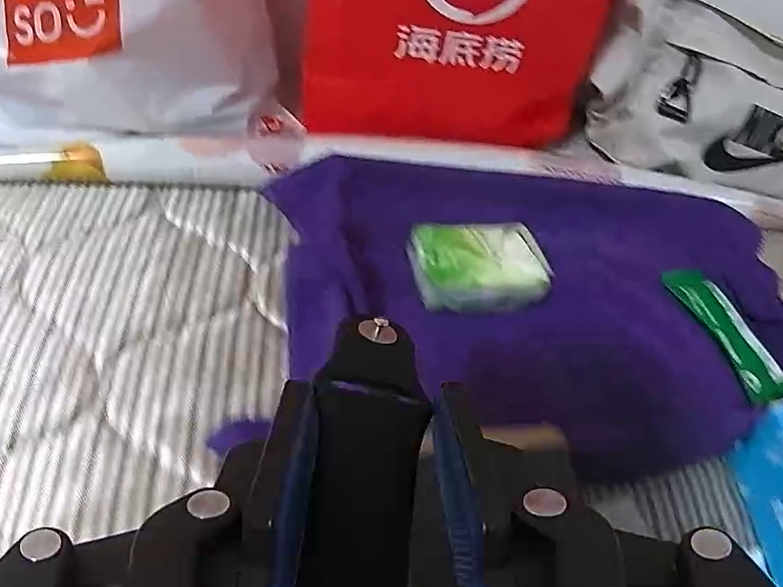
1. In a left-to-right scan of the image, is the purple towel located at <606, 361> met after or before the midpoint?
After.
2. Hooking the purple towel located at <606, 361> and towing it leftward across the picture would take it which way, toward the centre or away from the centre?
Toward the centre.
